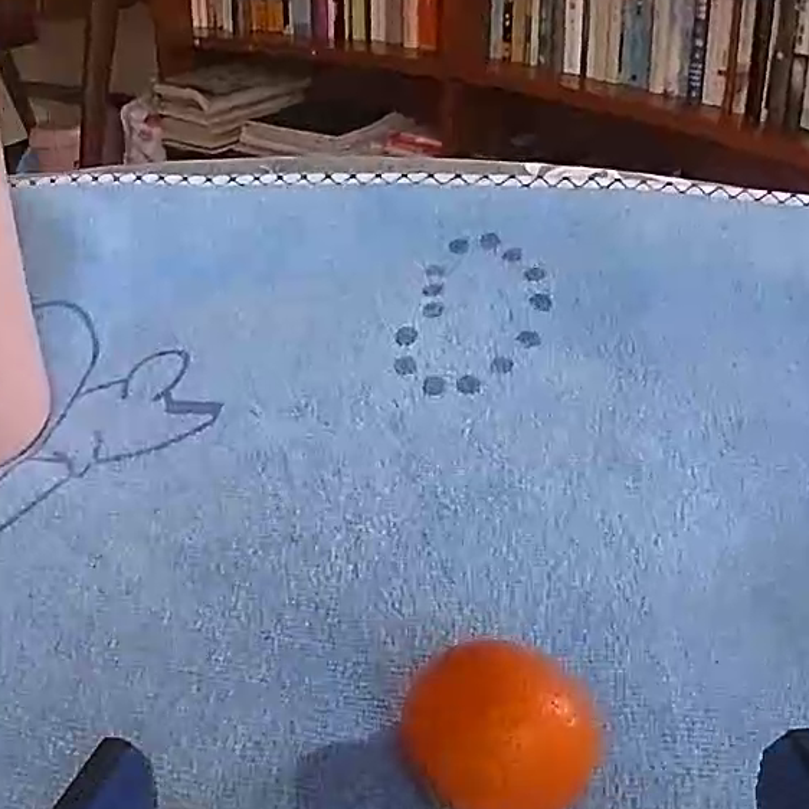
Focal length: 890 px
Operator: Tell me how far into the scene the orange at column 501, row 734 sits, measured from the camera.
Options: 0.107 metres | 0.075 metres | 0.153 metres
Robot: 0.153 metres
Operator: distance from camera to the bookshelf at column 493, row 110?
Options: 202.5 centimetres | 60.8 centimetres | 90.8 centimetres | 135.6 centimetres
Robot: 135.6 centimetres
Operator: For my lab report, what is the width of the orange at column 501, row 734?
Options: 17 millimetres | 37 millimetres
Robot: 37 millimetres
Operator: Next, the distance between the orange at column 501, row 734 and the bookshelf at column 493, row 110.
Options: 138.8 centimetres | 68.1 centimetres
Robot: 138.8 centimetres
